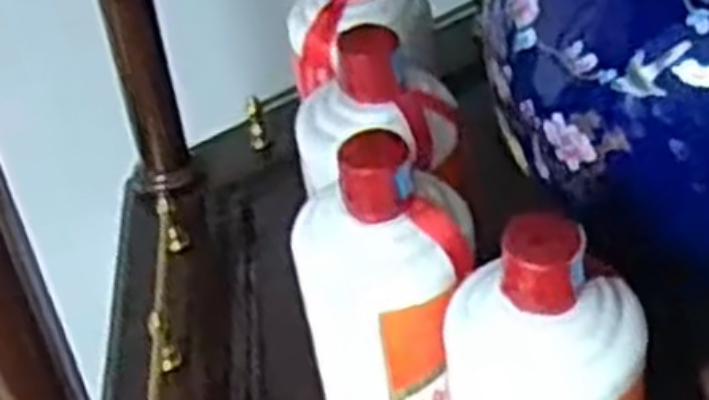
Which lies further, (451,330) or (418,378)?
(418,378)

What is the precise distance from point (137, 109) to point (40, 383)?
1.081 ft

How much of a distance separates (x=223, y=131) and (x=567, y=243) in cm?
39.7

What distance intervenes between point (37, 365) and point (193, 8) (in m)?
0.405

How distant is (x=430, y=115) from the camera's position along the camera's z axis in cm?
55.5

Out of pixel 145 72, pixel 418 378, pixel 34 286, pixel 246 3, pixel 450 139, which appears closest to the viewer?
pixel 34 286

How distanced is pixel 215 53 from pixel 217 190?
0.094 meters

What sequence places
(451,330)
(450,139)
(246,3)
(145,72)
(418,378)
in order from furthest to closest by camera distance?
(246,3)
(145,72)
(450,139)
(418,378)
(451,330)

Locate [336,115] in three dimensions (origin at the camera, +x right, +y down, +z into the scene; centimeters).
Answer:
(-0.8, -4.0, 55.6)

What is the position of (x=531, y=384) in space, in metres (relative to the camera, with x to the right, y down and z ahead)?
(0.067, 0.070, 0.445)

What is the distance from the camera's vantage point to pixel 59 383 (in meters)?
0.422

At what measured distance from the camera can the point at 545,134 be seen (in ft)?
1.696

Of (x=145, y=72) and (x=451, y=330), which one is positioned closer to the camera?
(x=451, y=330)

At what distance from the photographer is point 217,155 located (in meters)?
0.779

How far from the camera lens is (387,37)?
0.535m

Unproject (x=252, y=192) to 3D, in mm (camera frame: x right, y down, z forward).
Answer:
(-66, -5, 770)

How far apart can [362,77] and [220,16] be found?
273 millimetres

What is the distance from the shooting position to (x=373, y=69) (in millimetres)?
537

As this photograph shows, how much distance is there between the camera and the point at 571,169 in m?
0.514

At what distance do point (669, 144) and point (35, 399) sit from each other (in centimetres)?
27.9

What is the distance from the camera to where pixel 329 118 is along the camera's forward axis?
1.831ft

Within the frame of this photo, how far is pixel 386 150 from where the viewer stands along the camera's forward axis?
480 millimetres

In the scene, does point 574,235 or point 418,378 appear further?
point 418,378
